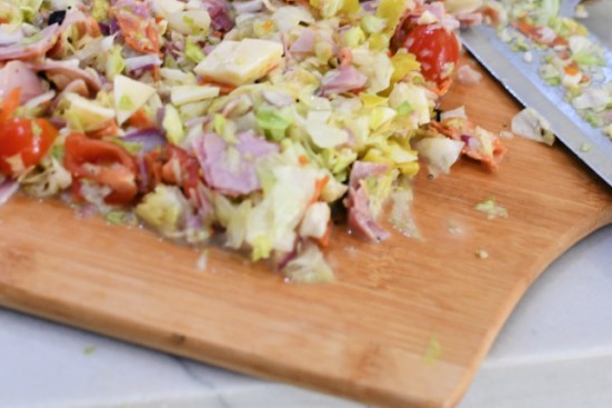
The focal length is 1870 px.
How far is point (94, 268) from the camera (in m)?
0.664
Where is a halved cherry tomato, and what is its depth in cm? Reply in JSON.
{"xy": [9, 139], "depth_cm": 68.1}
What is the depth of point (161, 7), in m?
0.745
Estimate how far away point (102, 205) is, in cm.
68.5
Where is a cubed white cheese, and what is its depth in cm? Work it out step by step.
Pixel: (240, 61)
Endpoints: (194, 71), (283, 50)
Size in pixels = √((283 − 194)² + (71 − 50)²) = 91 px
Real size ≈ 3.5 cm
Distance from the camera = focal length × real size / size in pixels = 1870 × 3.5 / 91 = 71.9 cm
